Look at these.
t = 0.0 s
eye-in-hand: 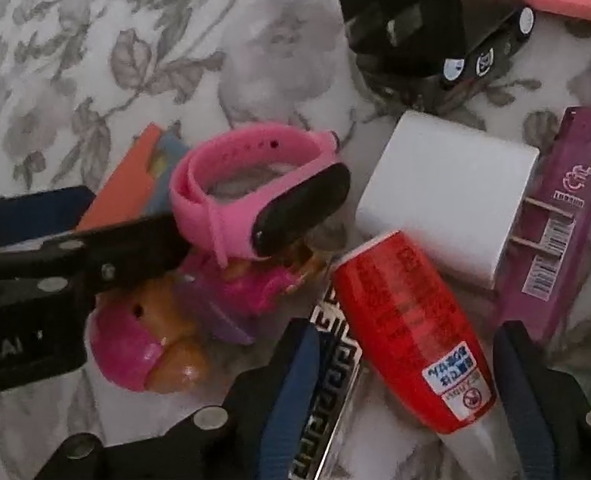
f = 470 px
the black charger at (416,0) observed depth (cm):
10.5
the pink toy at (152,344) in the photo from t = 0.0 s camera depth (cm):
13.4
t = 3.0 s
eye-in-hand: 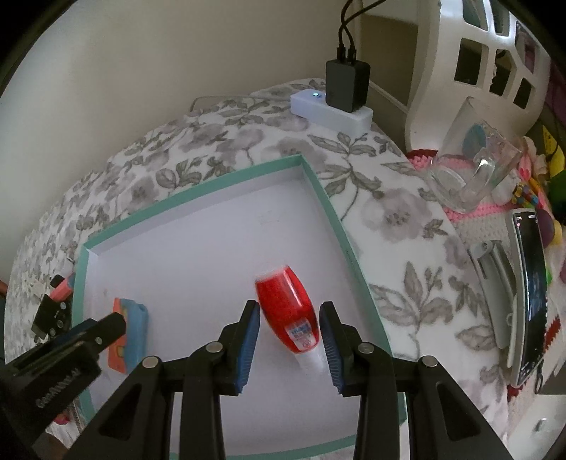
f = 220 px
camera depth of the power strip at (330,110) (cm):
23.5
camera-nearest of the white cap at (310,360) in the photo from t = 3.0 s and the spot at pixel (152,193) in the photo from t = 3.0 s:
white cap at (310,360) in the photo from t = 3.0 s
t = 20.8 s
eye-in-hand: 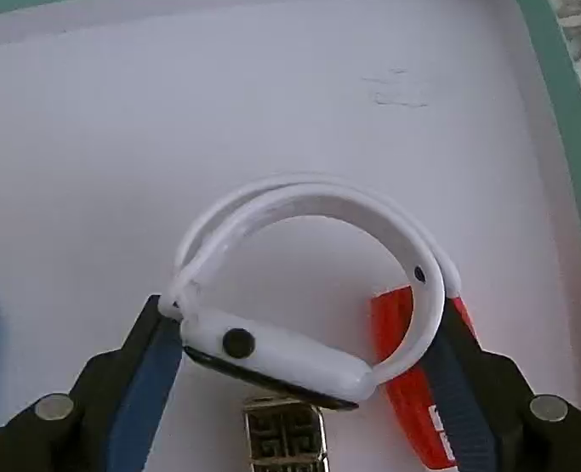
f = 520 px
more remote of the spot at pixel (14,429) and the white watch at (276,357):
white watch at (276,357)
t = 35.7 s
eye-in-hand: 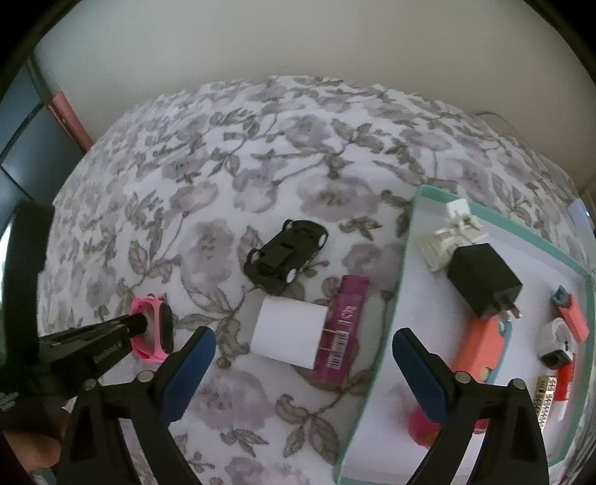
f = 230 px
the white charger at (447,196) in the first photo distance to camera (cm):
12.0
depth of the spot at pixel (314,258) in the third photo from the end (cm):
17.7
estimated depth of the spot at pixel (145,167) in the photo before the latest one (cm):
15.7
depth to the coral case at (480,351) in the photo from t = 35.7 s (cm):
11.6
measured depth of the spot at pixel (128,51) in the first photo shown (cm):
23.7
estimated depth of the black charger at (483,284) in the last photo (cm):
12.3
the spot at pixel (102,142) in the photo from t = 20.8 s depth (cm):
15.8
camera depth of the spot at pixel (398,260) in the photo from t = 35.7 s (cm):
17.7
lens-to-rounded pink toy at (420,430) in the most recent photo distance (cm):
10.1
